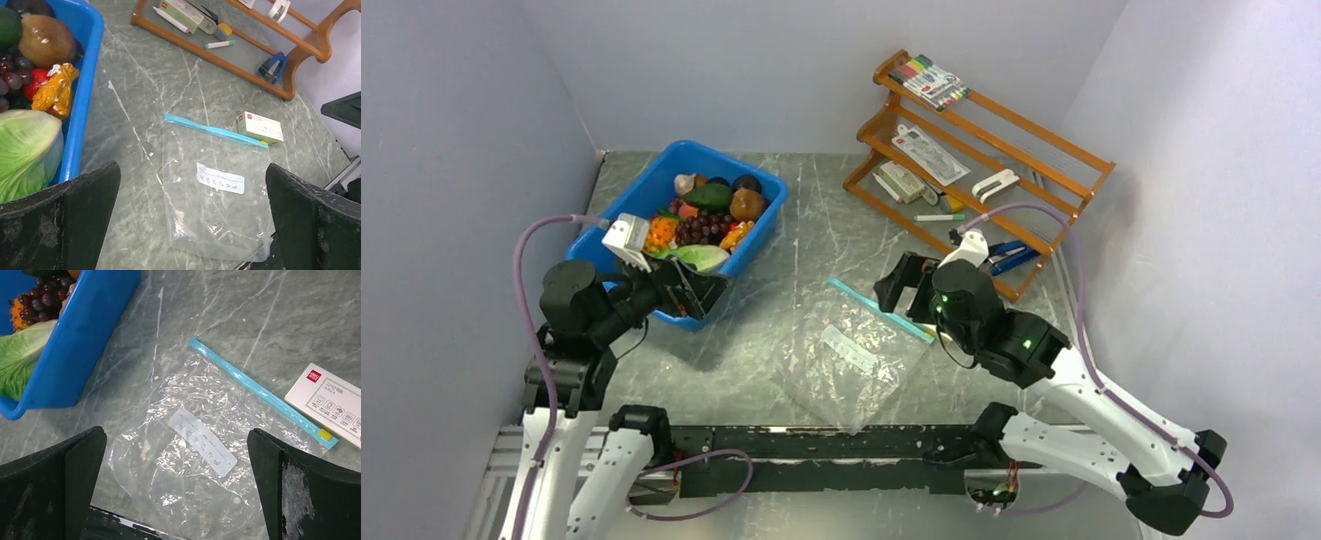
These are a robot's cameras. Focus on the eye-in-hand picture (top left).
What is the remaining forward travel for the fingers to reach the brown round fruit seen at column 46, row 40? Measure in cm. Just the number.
23.4
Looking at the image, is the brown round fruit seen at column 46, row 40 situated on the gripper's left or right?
left
